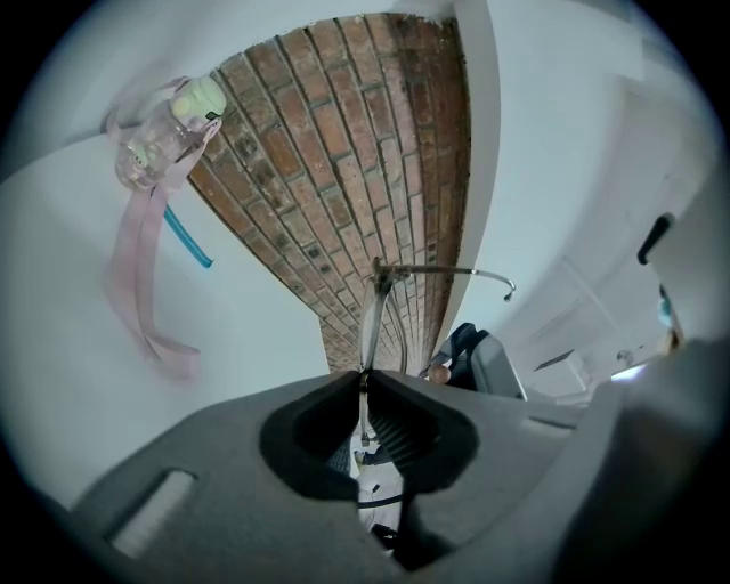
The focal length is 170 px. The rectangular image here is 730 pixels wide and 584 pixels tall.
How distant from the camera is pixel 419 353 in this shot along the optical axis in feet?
6.752

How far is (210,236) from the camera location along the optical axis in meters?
0.276

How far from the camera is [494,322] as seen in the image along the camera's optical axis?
146.0 centimetres

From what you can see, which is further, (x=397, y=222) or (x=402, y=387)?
(x=397, y=222)

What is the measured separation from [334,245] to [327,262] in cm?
6.7

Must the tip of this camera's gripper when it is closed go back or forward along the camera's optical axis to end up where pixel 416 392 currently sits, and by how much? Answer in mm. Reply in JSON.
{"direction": "back", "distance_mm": 38}

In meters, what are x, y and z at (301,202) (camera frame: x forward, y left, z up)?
(0.382, 0.161, 0.218)

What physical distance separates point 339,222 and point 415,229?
28.2 cm

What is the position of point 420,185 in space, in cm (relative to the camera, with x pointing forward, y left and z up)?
(45.8, -16.1, 31.8)

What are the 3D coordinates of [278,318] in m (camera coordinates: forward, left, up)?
(0.445, 0.245, -0.078)

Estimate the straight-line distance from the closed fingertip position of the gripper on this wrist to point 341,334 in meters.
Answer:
0.890

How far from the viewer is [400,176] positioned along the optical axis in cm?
42.0

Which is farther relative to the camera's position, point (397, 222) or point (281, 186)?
point (397, 222)

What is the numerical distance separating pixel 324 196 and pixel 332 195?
21 mm

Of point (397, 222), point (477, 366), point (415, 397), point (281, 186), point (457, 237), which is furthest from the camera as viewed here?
point (457, 237)

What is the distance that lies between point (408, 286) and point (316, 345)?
52.5 cm

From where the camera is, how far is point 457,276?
83.1 cm

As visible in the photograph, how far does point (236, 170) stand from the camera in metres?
0.269

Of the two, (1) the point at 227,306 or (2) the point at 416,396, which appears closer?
(2) the point at 416,396

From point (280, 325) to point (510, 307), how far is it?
1.691 meters

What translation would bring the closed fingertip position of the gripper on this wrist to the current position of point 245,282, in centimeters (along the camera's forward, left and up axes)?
(24.8, 29.5, 7.4)

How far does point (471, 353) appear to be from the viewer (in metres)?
0.108

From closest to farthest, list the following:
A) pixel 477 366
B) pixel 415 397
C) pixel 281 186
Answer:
pixel 415 397 < pixel 477 366 < pixel 281 186

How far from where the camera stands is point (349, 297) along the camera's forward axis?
28.81 inches

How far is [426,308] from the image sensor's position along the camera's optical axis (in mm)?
1148

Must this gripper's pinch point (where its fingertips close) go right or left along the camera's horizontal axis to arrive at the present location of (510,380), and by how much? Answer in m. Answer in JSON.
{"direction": "right", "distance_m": 0.094}

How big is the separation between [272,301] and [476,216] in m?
0.690
